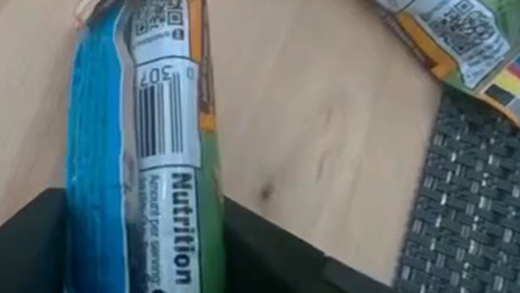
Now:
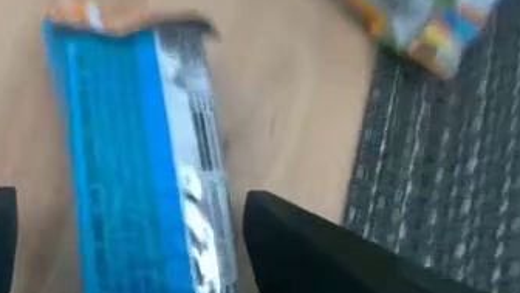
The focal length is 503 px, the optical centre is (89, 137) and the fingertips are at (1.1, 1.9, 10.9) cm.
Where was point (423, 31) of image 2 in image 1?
[494, 77]
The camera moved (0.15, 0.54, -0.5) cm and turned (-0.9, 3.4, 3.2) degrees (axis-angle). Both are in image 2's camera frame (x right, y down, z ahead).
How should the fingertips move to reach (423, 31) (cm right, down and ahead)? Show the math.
Match in image 1: (494, 77)
Lens distortion: small, but the shift is too small to rely on once the turn is undone
Estimated depth ≈ 11.2 cm
Right of the camera = (x - centre x) × depth / focal length = (423 - 89) × 11.2 / 503 = 7.4 cm
Down from the camera = (y - centre y) × depth / focal length = (31 - 137) × 11.2 / 503 = -2.4 cm
Offset = (right, down, depth) - fingertips = (7.4, -2.4, 11.2) - (1.1, 1.9, 10.9) = (6.3, -4.3, 0.3) cm
If I closed now, would that point be between the fingertips? no
